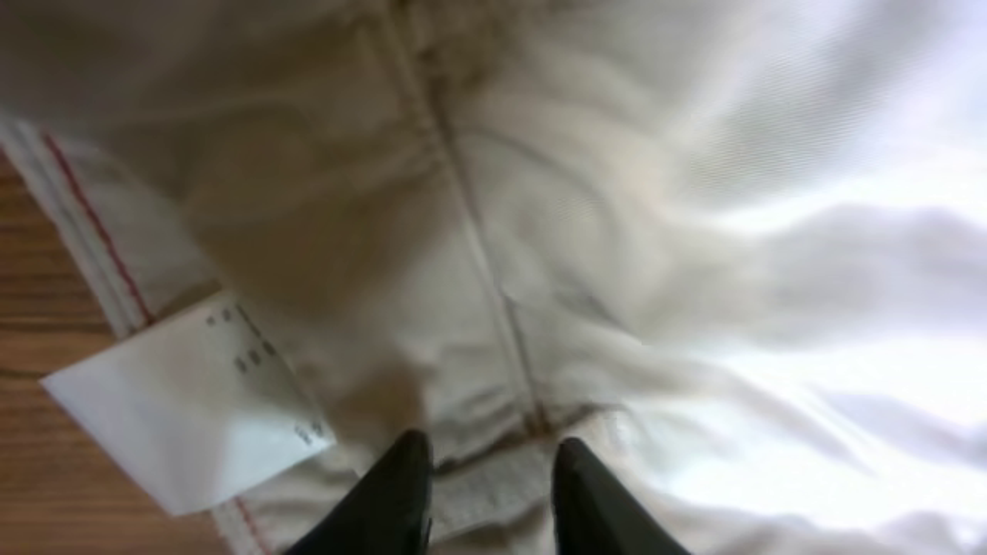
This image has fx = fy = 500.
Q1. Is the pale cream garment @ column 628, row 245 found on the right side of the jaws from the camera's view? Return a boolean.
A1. True

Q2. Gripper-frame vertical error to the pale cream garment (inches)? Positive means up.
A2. 1.4

